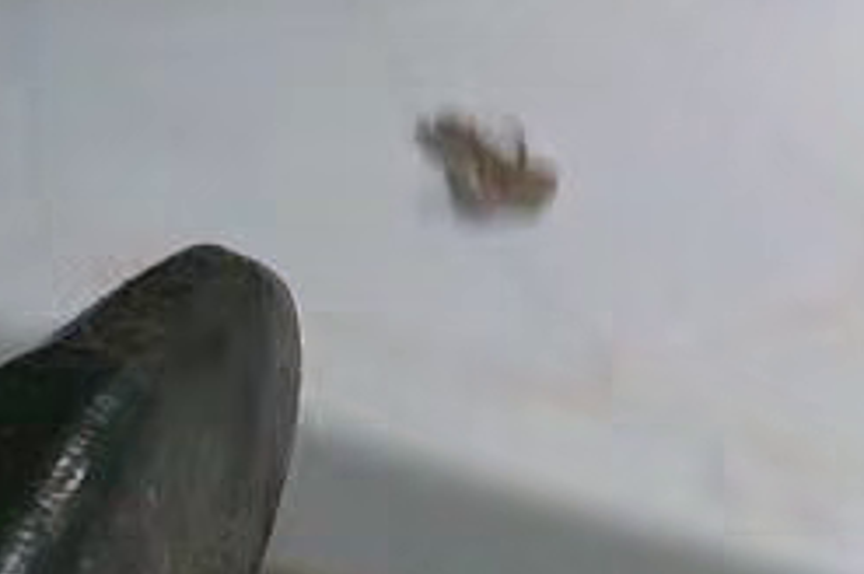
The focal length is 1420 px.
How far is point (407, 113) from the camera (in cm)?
42.5
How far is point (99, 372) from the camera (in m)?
0.075
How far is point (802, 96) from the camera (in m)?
0.484
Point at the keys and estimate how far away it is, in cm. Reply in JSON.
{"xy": [484, 159], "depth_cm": 39.5}
